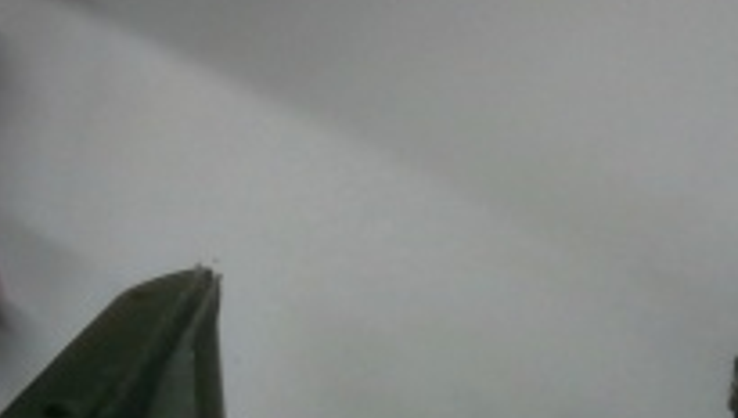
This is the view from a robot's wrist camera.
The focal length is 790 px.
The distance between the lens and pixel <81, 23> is 21.2 cm.
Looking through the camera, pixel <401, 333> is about 14.6 cm away.
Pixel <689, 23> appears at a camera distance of 19.2 cm.
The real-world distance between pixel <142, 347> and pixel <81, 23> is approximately 15.8 cm.
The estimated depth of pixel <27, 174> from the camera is 18.0 cm.
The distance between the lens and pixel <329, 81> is 19.1 cm.
